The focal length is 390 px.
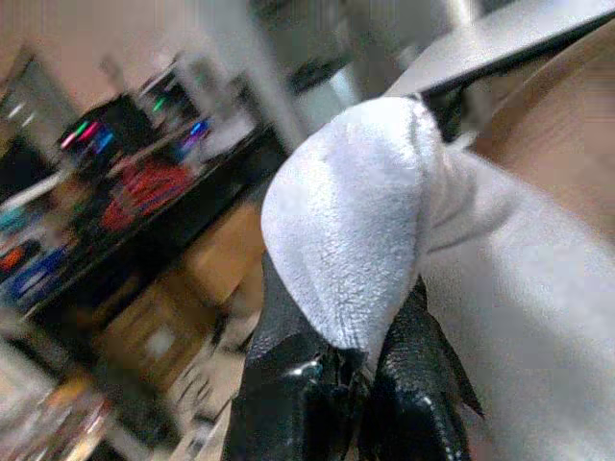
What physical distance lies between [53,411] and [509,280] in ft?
4.559

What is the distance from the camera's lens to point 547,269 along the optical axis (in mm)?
103

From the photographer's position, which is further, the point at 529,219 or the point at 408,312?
the point at 529,219

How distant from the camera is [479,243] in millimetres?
106

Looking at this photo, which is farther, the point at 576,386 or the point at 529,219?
the point at 529,219

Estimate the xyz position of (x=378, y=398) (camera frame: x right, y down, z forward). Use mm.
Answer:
(11, 26, 59)

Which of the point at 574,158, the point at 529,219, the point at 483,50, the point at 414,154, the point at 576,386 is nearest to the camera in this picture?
the point at 414,154

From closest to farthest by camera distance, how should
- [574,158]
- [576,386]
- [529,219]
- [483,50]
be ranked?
1. [576,386]
2. [529,219]
3. [574,158]
4. [483,50]

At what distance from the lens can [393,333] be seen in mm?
62

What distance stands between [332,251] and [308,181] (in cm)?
1.4

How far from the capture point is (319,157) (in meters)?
0.070

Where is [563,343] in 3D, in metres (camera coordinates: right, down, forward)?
(0.059, 0.027, 0.091)

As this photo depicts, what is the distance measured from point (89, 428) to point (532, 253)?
55.18 inches

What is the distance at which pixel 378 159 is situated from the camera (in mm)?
62

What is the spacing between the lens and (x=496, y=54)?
0.774 metres

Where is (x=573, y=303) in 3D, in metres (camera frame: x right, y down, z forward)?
(0.066, 0.019, 0.097)

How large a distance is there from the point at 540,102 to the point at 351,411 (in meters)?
0.623

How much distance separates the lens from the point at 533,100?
561mm

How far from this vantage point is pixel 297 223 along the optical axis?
68mm

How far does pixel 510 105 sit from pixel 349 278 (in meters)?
0.635

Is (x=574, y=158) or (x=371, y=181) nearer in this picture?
(x=371, y=181)

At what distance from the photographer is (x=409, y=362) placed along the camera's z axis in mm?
57

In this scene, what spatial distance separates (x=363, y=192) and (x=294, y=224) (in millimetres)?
14
